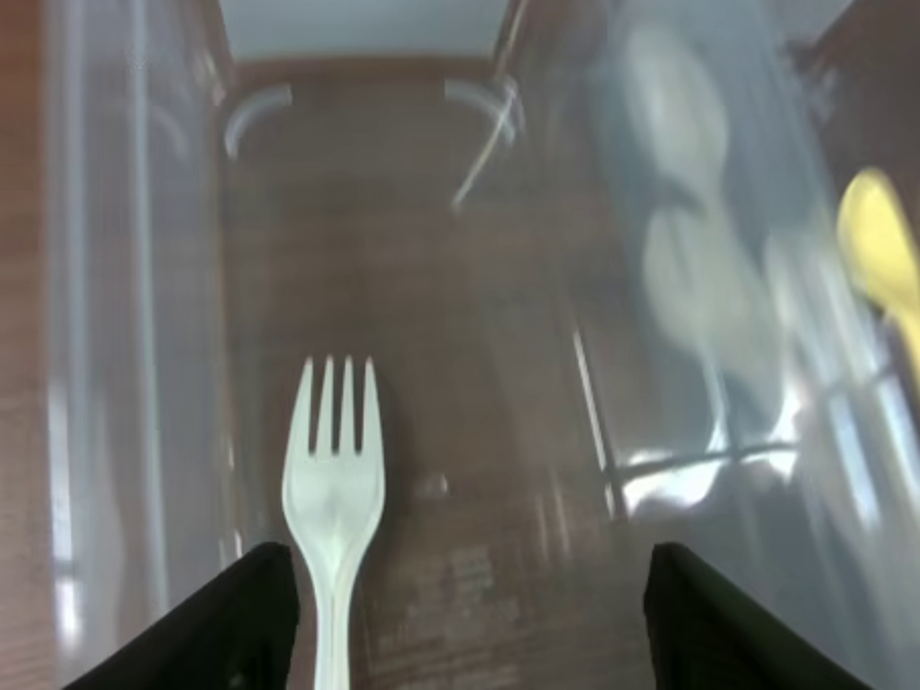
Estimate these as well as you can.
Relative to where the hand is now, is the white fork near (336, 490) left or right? left
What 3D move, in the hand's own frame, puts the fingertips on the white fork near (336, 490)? 0.041 m left, then 0.052 m down, then 0.084 m forward
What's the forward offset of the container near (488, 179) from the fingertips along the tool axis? 0.166 m
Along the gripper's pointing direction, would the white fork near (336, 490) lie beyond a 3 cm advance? yes
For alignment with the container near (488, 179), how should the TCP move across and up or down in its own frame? 0.004 m right, then 0.021 m up
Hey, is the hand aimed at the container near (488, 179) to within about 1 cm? no
